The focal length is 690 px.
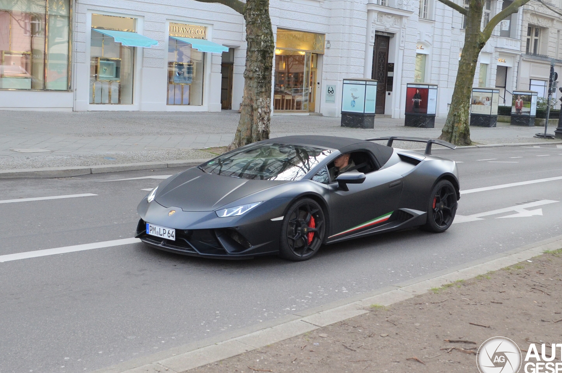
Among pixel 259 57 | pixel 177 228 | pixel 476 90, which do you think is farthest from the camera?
pixel 476 90

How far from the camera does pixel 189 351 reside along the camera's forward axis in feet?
13.7

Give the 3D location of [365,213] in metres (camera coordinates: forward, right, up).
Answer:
(7.29, 0.90, -0.29)

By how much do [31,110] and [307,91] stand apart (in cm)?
1422

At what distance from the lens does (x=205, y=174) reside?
23.6 feet

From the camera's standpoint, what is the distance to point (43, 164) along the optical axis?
1240 centimetres

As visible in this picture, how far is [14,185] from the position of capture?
10.7m

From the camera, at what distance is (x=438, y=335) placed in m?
4.53

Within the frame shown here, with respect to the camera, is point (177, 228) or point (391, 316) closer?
point (391, 316)

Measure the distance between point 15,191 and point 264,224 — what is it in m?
5.26

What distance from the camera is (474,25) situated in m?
22.3

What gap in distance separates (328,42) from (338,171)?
2694cm

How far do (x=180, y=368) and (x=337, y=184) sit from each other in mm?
3558

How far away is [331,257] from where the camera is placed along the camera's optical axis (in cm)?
708

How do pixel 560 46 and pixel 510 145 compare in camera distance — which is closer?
pixel 510 145

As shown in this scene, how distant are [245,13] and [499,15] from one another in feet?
36.5

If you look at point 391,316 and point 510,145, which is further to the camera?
point 510,145

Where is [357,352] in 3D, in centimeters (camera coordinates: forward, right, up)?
(415, 46, -100)

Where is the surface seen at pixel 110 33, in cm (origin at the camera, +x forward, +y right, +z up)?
(2479, -618, 556)

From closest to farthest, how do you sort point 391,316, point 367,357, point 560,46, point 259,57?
point 367,357
point 391,316
point 259,57
point 560,46

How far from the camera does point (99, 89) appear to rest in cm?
2528

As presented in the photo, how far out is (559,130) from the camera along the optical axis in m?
29.4

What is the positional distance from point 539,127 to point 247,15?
2661 cm
